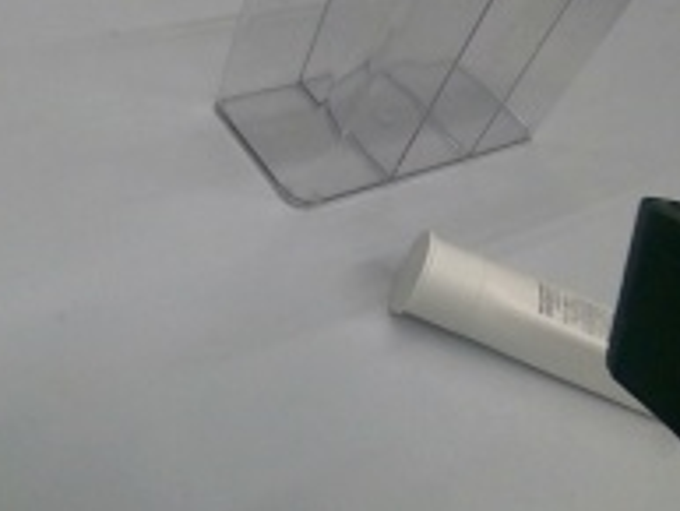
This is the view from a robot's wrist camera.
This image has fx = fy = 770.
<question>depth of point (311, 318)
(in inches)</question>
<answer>9.4 inches</answer>
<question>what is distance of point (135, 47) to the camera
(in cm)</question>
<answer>29.5 centimetres</answer>
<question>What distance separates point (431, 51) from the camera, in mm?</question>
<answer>242 millimetres</answer>
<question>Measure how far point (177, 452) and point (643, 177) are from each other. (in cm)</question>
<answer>24.1 centimetres</answer>
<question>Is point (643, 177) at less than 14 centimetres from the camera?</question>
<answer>Nope</answer>
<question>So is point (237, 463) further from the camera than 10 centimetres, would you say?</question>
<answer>Yep</answer>
